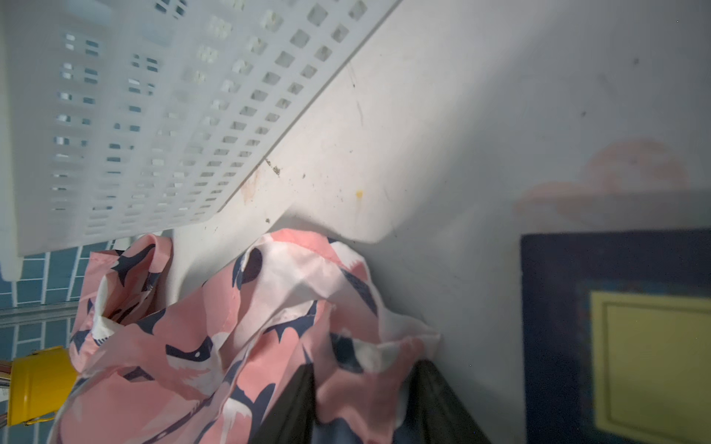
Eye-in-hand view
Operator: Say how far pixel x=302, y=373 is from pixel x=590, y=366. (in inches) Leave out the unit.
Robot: 3.2
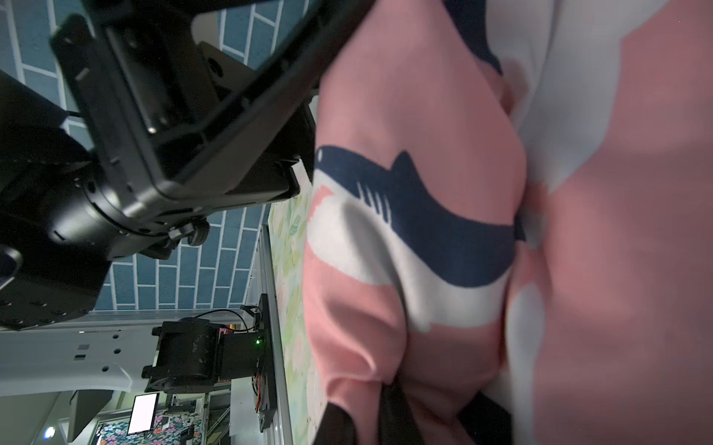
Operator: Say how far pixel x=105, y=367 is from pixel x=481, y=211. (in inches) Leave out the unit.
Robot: 17.1
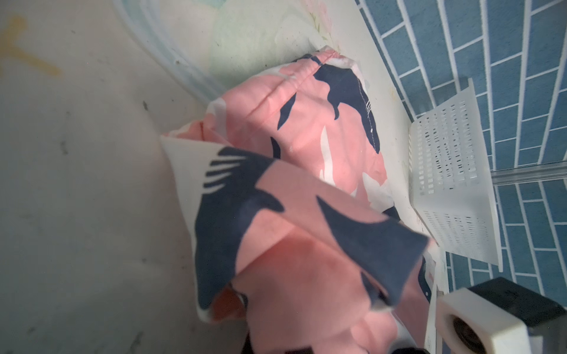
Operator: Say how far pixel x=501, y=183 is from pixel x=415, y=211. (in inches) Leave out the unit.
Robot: 17.3
